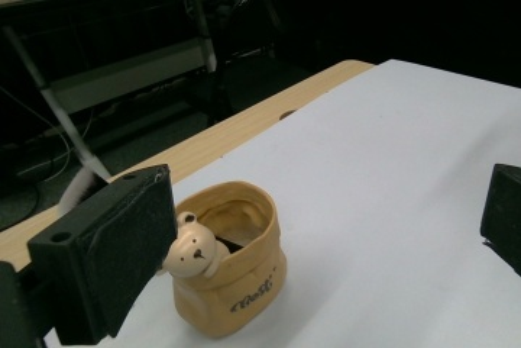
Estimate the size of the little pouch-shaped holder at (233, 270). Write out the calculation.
Physical size ≈ 10.1 cm
Edges: (209, 187), (237, 329)
Apparent size = √((237 - 209)² + (329 - 187)²) = 145 px
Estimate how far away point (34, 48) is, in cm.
126.6
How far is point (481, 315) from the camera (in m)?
0.225
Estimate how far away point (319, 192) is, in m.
0.329
